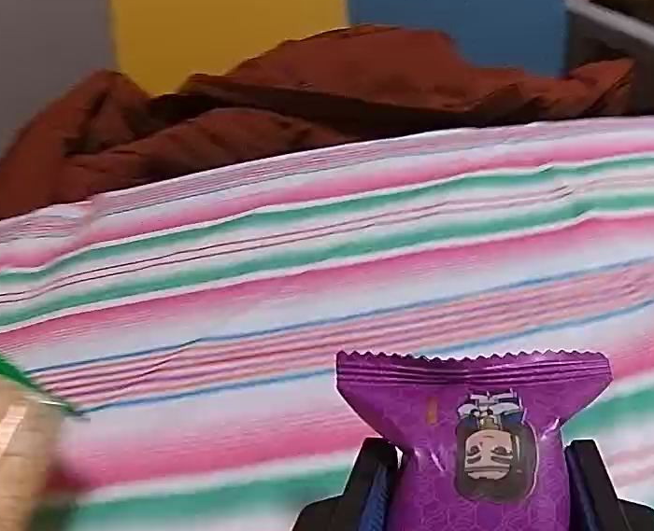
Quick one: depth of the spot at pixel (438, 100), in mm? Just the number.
483
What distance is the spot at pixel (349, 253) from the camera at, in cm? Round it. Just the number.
28
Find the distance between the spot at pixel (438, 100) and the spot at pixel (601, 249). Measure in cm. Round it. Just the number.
27
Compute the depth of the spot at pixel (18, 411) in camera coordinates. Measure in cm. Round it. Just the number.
14
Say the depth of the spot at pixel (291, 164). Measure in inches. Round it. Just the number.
15
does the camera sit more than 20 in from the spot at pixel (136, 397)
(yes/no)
no
